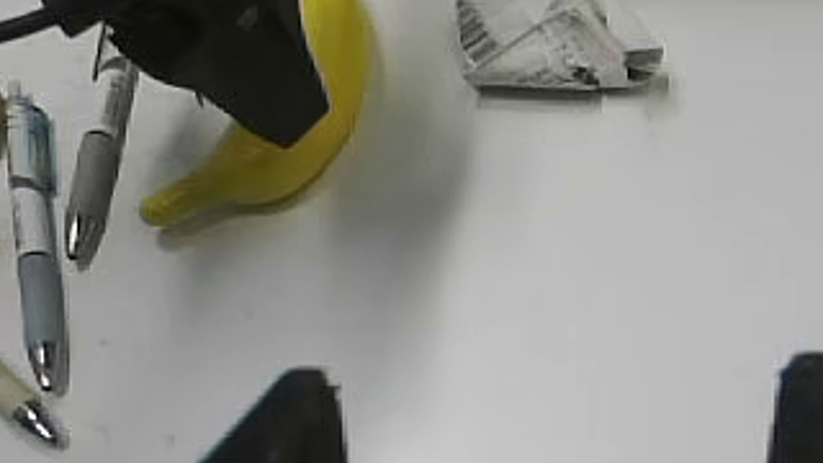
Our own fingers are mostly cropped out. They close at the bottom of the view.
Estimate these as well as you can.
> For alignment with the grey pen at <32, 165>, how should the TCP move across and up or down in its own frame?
left by 18.5 cm and down by 10.9 cm
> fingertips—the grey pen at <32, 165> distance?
39.0 cm
